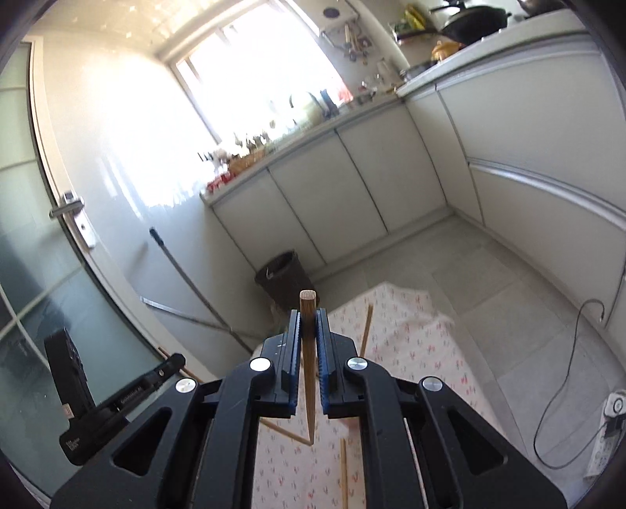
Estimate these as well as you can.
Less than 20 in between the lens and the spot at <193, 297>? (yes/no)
no

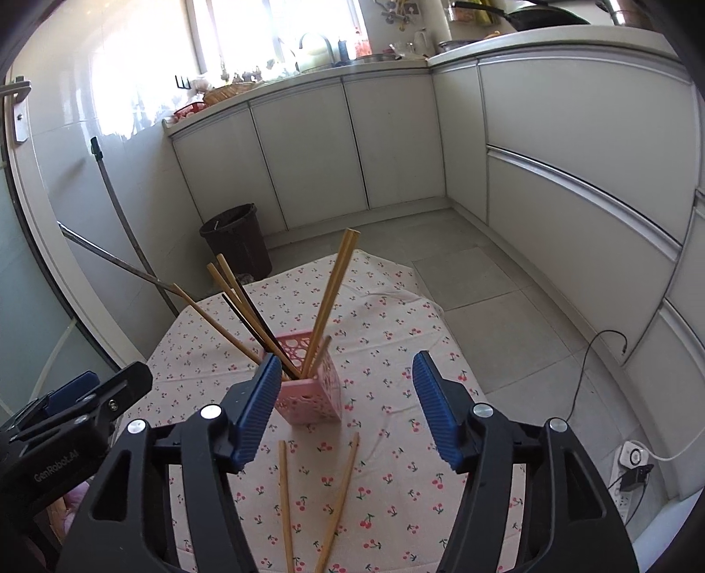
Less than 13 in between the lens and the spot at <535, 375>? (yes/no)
no

